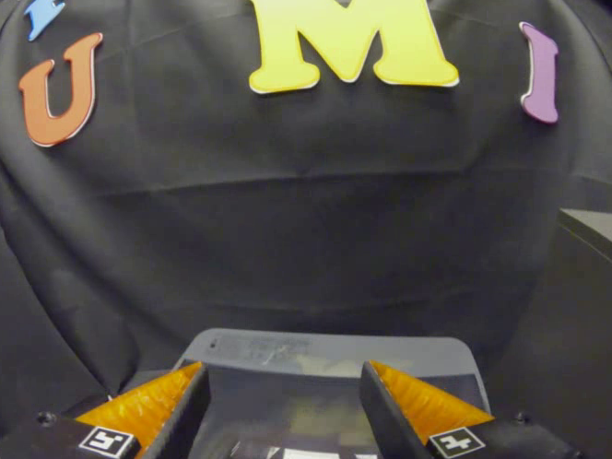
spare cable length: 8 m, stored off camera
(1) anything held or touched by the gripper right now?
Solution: Nothing that I can see
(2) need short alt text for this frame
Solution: Two gripper fingers in front of a black cloth backdrop with colorful letters on it.
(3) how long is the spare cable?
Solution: 8 m
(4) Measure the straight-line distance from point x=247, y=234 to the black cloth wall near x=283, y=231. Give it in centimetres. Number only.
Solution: 7.4
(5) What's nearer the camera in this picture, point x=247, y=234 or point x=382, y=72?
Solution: point x=382, y=72
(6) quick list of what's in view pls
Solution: gripper fingers with markers, black cloth, colorful letters, grey-rimmed dark panel, dark box-like edge at right
